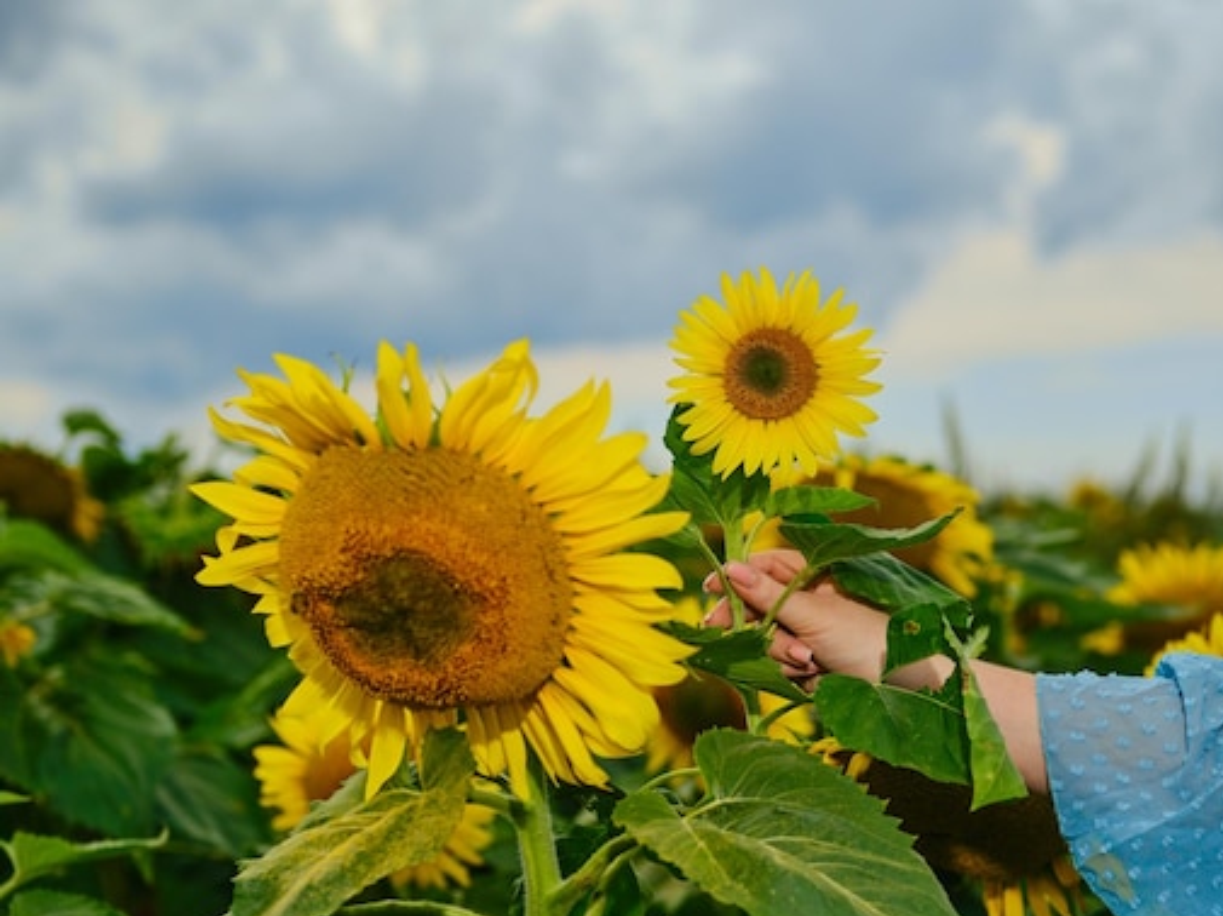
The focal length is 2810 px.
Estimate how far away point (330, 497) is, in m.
1.357
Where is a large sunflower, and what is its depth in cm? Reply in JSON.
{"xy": [456, 560], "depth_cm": 134.2}
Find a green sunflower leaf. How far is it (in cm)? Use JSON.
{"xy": [320, 876], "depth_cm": 135.1}
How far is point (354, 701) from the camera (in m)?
1.415
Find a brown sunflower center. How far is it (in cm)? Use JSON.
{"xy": [427, 577], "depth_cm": 134.0}
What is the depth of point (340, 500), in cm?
135.4
